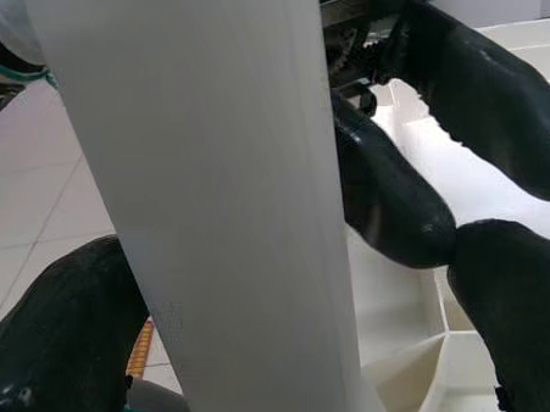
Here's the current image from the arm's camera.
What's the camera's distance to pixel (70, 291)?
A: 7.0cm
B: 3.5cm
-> A
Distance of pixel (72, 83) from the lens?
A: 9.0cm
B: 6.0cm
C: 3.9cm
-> B
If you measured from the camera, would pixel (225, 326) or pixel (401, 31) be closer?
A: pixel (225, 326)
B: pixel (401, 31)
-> A
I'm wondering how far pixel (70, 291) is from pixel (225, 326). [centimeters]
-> 2.3cm
